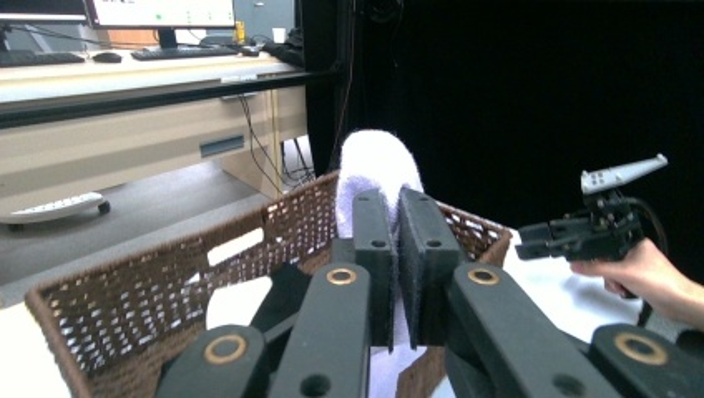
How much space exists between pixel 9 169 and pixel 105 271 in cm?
122.1

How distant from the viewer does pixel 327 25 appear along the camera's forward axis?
150.3cm

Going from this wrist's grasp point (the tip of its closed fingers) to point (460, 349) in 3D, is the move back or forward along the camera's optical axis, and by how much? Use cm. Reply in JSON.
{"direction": "back", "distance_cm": 4.3}

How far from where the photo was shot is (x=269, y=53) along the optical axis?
1.719 metres

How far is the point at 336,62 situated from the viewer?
1.599 m

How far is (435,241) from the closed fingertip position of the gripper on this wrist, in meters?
0.036

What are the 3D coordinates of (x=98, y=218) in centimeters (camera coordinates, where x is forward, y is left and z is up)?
(176.4, 125.1, -9.3)

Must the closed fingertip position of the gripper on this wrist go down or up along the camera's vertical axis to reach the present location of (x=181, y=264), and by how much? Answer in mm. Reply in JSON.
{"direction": "down", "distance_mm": 64}

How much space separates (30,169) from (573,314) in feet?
5.164

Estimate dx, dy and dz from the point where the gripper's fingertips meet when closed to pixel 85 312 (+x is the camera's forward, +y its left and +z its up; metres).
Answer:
(0.220, 0.259, -0.099)

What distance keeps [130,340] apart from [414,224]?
40.4cm

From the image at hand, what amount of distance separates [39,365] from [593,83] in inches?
49.72

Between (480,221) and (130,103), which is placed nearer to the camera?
(480,221)

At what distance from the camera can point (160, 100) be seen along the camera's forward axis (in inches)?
43.89

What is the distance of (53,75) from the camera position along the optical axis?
1115 millimetres

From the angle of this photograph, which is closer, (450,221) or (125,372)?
(125,372)

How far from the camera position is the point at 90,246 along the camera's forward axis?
1.558 meters

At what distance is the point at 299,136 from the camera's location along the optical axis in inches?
76.72

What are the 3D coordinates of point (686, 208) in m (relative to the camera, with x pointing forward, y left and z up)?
(0.904, -0.845, -0.022)

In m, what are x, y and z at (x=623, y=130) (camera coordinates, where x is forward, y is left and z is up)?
(0.961, -0.729, 0.186)

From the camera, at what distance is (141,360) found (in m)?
0.372

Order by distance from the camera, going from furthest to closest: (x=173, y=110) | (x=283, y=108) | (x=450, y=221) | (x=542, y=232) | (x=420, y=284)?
(x=283, y=108)
(x=173, y=110)
(x=542, y=232)
(x=450, y=221)
(x=420, y=284)

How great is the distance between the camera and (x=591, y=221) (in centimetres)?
44.9

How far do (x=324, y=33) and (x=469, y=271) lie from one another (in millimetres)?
1609

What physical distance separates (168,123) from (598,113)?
1.503 metres

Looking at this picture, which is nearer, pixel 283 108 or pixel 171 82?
pixel 171 82

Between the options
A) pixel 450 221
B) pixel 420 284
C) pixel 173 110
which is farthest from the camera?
pixel 173 110
